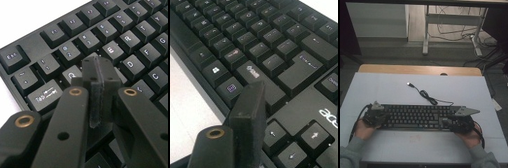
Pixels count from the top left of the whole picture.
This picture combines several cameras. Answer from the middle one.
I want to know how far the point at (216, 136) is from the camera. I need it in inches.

2.7

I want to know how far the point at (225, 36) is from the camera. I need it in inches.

8.0

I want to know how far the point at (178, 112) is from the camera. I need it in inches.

7.1

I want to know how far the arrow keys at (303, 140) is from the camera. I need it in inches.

5.0

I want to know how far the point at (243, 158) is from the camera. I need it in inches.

2.9

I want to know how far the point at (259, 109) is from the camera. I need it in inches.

3.2

